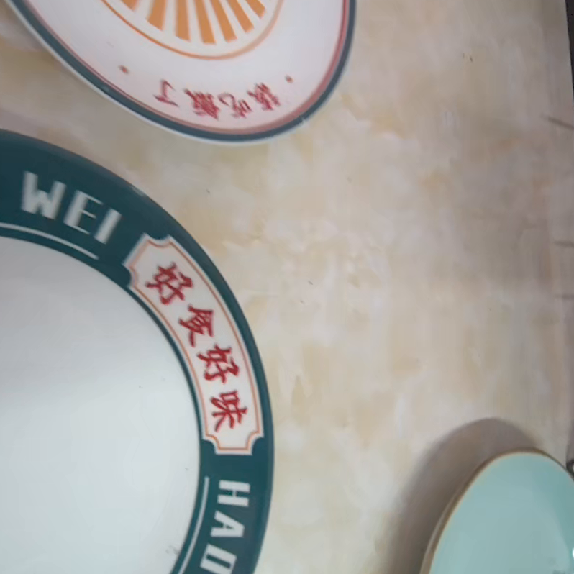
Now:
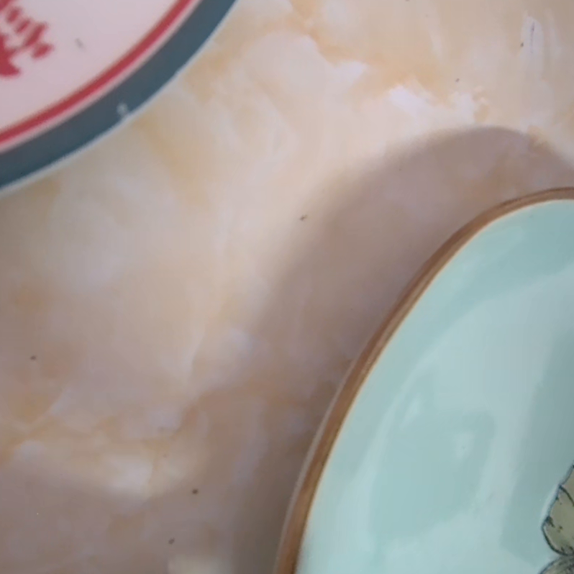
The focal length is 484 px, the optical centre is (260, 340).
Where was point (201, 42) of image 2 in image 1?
[323, 103]
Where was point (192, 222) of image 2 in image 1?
[309, 172]
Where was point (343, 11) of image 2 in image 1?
[362, 101]
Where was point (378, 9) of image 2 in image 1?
[376, 101]
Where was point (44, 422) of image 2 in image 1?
[262, 234]
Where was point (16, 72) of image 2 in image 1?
[272, 108]
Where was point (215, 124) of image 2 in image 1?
[317, 137]
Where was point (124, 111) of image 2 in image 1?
[303, 120]
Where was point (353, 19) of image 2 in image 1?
[366, 104]
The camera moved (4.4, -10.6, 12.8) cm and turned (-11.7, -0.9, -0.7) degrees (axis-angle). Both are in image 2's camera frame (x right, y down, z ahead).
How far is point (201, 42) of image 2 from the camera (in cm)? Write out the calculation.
In image 1: (323, 103)
Lens distortion: small, but non-square pixels can throw off triangulation
Depth: about 7.4 cm
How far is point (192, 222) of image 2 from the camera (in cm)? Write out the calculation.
In image 1: (309, 172)
Lens distortion: small, but non-square pixels can throw off triangulation
Depth: about 9.6 cm
